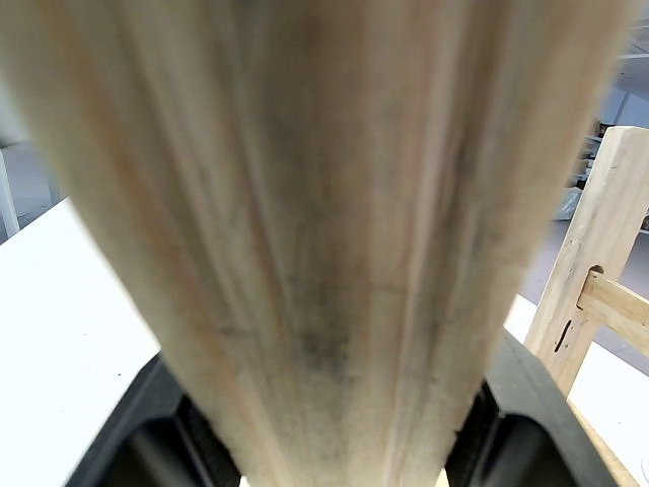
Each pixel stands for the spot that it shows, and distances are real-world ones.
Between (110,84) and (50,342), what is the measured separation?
1.047 ft

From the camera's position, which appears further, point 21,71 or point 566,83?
point 566,83

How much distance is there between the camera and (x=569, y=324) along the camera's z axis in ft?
0.733

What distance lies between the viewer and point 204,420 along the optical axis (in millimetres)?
64

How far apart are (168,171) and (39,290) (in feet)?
1.295

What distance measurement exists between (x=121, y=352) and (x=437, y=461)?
0.288 meters

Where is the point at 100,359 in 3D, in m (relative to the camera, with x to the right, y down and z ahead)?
(-0.195, 0.083, 0.255)

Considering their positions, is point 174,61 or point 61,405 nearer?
point 174,61

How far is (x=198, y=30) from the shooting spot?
1.79 inches

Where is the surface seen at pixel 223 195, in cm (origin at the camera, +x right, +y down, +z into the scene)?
(-1.8, -1.0, 4.8)

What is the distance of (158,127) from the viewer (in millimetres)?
46

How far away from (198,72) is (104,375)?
0.278 metres

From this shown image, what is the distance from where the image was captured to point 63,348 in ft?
0.848

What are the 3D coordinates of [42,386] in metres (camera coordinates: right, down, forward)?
(-0.217, 0.094, 0.225)

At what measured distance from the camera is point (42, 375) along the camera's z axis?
0.762ft

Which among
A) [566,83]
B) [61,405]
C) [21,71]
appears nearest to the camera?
[21,71]

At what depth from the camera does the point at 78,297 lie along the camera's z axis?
31.8 cm

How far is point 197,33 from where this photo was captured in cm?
4.5

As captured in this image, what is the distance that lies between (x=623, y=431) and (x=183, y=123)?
37.3 centimetres

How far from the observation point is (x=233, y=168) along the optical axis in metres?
0.048

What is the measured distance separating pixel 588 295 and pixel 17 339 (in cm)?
45.0

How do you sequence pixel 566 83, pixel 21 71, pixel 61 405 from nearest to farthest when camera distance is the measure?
pixel 21 71 < pixel 566 83 < pixel 61 405
